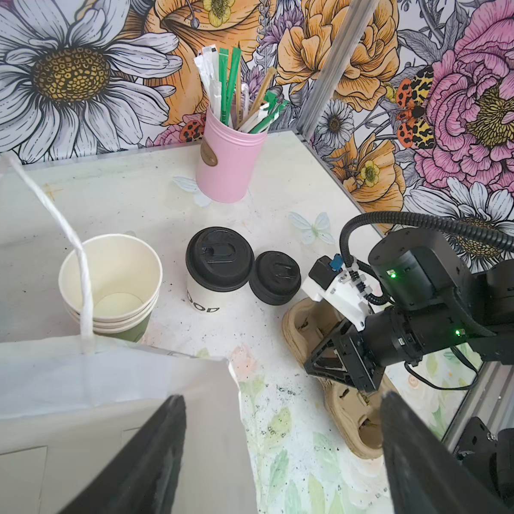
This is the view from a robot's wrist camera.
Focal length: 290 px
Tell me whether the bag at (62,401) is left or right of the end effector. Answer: Left
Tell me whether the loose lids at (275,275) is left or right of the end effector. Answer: Left
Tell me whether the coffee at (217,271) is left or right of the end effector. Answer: Left
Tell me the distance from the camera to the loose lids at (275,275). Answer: 48.2 cm
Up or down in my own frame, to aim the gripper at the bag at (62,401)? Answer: Down
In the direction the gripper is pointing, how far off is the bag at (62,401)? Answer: 4.6 cm
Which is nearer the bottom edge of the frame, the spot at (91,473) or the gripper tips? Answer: The spot at (91,473)
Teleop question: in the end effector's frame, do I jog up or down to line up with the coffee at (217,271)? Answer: Down
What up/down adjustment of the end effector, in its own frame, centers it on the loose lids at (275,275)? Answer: 16.8 cm down
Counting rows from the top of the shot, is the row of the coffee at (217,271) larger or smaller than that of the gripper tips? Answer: Smaller
